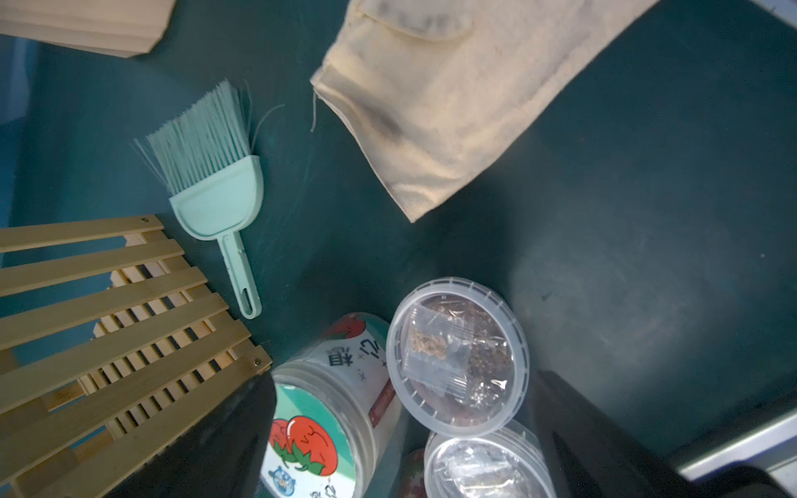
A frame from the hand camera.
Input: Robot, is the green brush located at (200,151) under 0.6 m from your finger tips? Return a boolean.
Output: true
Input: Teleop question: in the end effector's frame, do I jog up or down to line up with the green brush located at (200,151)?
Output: up
